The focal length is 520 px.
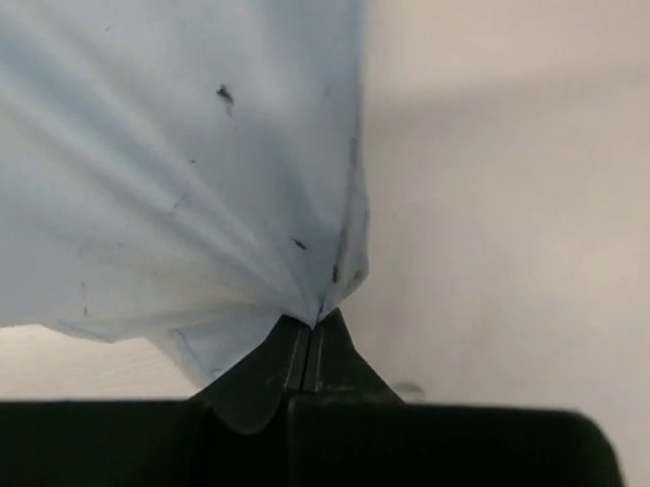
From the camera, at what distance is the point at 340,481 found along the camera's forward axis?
31mm

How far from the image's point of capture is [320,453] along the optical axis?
3.2 centimetres

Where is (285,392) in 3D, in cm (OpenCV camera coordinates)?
(-0.6, 2.4, 8.3)

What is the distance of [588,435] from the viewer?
33mm

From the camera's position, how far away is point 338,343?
109mm

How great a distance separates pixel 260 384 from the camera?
87 millimetres

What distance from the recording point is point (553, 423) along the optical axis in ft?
0.108

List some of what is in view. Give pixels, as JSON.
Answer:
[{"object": "pillowcase", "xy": [135, 134]}]

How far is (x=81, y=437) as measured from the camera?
0.033 m

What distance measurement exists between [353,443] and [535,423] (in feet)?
0.039

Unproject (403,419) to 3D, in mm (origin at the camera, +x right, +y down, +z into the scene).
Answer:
(5, 11, 33)

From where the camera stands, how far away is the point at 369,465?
31 millimetres
